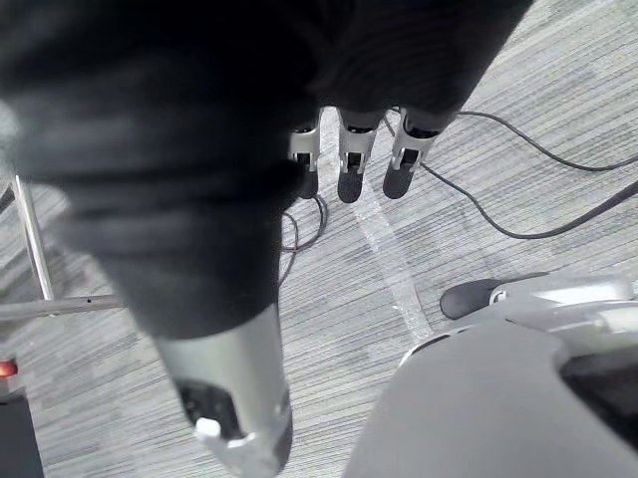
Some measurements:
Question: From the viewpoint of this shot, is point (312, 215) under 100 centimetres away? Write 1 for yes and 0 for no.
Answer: 1

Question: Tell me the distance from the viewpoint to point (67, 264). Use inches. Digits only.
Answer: 38.5

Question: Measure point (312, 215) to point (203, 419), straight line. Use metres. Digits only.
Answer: 0.615

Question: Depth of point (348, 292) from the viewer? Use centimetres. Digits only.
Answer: 62.4

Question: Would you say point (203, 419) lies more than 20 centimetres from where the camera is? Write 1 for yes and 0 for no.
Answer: 0

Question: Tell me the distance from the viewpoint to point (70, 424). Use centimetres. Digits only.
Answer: 94.7

